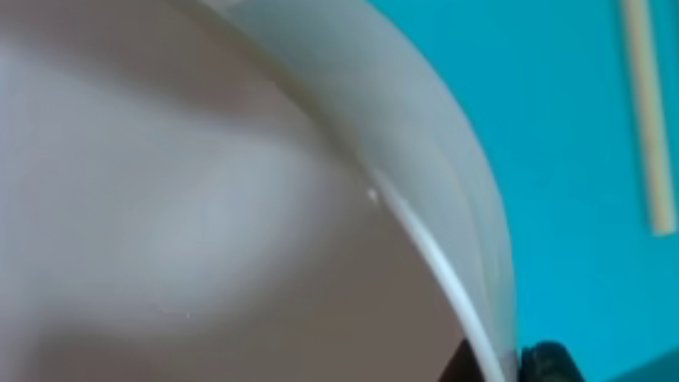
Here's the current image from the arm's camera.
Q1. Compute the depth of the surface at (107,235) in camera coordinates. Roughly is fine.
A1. Measured from the camera, the surface at (107,235) is 15 centimeters away.

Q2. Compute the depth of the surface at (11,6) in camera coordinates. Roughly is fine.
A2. Measured from the camera, the surface at (11,6) is 12 centimeters away.

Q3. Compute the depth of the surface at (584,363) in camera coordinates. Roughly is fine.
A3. Measured from the camera, the surface at (584,363) is 31 centimeters away.

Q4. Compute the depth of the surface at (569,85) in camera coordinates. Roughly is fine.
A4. Measured from the camera, the surface at (569,85) is 28 centimeters away.

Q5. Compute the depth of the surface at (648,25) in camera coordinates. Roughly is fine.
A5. Measured from the camera, the surface at (648,25) is 27 centimeters away.

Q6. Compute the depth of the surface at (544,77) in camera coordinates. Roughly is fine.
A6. Measured from the camera, the surface at (544,77) is 27 centimeters away.

